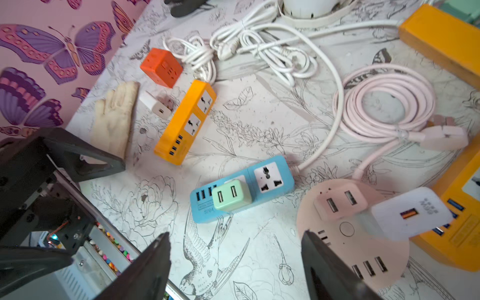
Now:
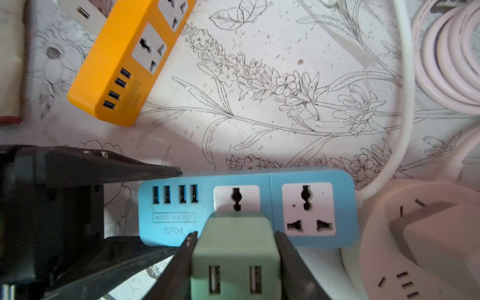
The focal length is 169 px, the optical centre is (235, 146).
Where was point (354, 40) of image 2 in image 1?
[302, 108]
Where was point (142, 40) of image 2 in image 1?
[189, 120]
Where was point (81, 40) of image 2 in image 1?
[157, 122]
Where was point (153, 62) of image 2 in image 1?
[193, 130]
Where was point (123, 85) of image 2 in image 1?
[178, 143]
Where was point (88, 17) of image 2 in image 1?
[162, 112]
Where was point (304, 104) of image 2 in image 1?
[276, 146]
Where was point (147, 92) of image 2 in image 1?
[189, 146]
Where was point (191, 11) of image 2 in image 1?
[213, 103]
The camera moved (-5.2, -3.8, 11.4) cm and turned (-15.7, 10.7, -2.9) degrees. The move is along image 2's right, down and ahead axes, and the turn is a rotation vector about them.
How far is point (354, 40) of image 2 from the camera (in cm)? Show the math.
Match in image 1: (302, 108)
Lens distortion: small, but non-square pixels can throw off triangulation
Estimated depth ≈ 16.7 cm
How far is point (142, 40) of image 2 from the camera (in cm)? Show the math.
Match in image 1: (189, 120)
Lens distortion: small, but non-square pixels can throw off triangulation
Estimated depth ≈ 16.0 cm
